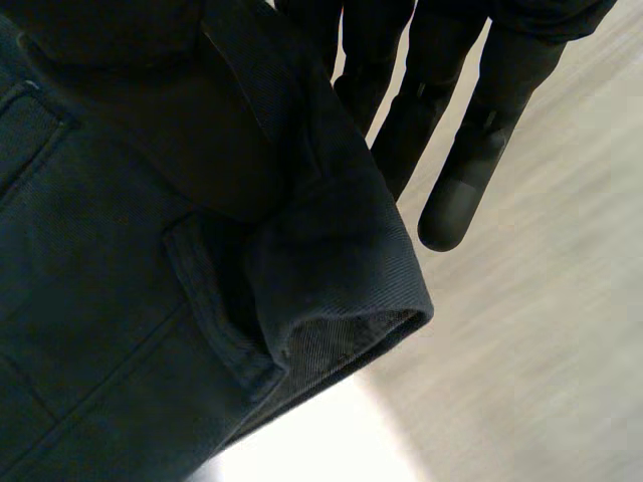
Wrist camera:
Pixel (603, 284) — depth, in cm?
52 centimetres or so.
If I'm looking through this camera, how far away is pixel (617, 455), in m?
Around 0.50 metres.
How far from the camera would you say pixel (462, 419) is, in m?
Maybe 0.58 metres.
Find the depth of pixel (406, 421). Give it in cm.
Somewhere near 61 centimetres.
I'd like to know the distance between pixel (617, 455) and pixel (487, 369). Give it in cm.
approx 17 centimetres
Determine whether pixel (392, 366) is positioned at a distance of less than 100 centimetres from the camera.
yes
